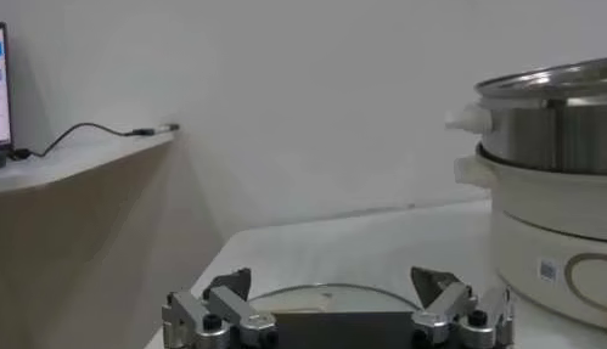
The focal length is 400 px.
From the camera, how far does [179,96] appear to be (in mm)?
755

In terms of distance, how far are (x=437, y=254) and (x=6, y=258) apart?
93.4 centimetres

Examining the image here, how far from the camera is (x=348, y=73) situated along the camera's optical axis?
27.40 inches

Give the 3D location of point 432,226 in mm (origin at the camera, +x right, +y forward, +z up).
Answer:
(204, 625, -83)

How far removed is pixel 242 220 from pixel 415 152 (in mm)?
354

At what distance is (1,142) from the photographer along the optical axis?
2.441 feet

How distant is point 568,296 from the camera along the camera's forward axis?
0.346 metres

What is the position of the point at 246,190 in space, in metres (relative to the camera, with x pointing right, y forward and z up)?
(-0.110, 0.776, -0.031)

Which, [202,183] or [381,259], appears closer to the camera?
[381,259]

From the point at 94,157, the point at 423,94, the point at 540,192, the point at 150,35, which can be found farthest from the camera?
the point at 150,35

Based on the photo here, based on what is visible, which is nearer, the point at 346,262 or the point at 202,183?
the point at 346,262

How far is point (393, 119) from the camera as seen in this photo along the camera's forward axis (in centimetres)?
70.2

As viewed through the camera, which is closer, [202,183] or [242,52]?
[242,52]

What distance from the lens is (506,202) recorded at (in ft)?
1.302

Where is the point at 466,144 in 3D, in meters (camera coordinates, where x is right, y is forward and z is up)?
(0.285, 0.692, 0.053)

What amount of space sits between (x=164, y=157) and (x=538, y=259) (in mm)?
657

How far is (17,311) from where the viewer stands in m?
0.937

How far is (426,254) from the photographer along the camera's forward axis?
0.543m

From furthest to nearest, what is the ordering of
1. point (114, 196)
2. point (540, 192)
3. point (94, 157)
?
point (114, 196)
point (94, 157)
point (540, 192)

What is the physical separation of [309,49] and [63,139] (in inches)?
20.77

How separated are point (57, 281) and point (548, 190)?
3.191 ft

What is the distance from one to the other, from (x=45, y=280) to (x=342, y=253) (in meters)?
0.721

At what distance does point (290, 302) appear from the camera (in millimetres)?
480
